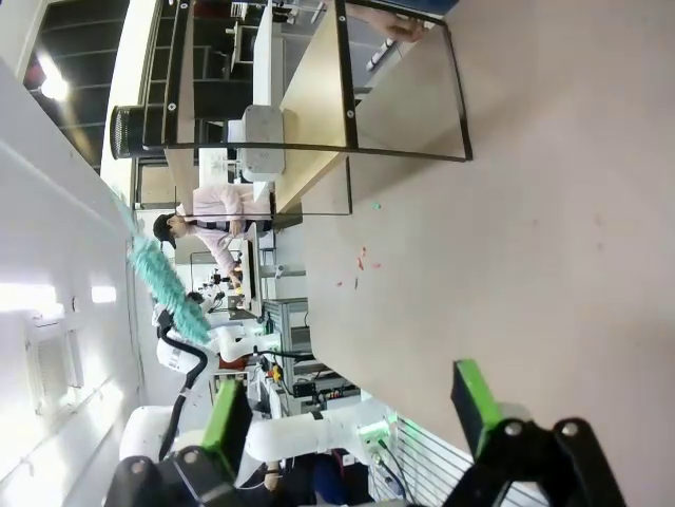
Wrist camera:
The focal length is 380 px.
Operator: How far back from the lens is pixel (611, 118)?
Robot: Along the camera's viewing axis, pixel (611, 118) is 24.2 centimeters out.
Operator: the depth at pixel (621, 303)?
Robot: The range from the camera to pixel (621, 303) is 25.0 centimeters.
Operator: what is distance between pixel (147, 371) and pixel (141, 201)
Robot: Taking depth into account, pixel (147, 371) and pixel (141, 201) are 272.5 centimeters apart.
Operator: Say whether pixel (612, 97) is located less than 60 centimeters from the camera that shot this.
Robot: Yes.
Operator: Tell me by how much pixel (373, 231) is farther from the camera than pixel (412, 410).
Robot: Pixel (373, 231) sits deeper in the scene than pixel (412, 410), by 11.4 centimeters.
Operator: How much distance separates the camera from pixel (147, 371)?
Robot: The range from the camera to pixel (147, 371) is 533.4 centimeters.
